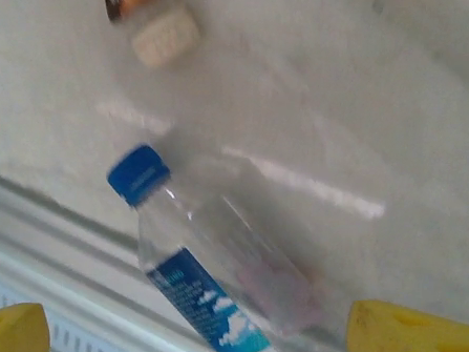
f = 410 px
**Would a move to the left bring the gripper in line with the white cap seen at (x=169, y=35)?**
Yes.

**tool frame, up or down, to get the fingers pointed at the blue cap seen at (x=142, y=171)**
It's down in the gripper's frame.

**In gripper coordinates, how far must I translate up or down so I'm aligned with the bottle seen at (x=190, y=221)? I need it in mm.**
It's 71 millimetres down.

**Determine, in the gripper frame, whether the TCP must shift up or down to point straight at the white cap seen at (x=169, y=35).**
Move up.

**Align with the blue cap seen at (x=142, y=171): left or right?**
Left, no doubt.

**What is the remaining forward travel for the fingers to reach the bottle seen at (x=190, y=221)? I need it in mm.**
The bottle seen at (x=190, y=221): 148 millimetres.

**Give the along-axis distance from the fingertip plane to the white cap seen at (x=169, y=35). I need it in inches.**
I'd say 5.5 inches.

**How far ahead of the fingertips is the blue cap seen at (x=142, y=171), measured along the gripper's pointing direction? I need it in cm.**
It's 12.1 centimetres.

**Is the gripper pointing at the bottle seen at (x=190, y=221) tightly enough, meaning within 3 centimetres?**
No.

